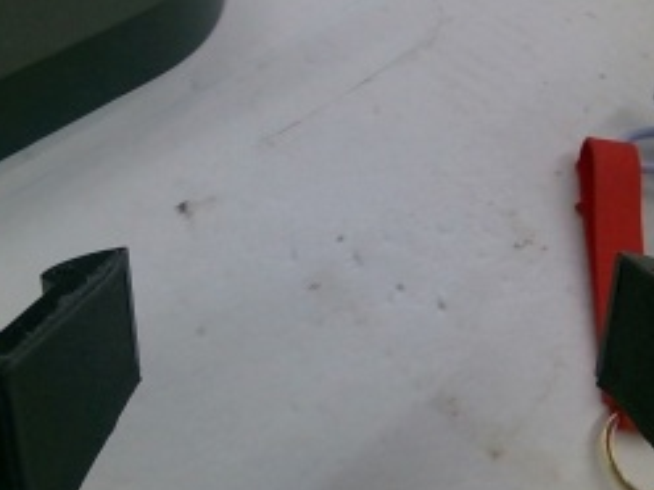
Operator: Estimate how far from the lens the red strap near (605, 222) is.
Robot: 198 millimeters
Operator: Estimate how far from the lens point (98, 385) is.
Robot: 82 millimeters
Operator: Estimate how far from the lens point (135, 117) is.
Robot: 207 millimeters
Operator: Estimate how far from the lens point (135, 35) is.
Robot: 197 millimeters
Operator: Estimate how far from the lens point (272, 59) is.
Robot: 234 millimeters
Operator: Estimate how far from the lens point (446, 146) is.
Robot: 222 millimeters
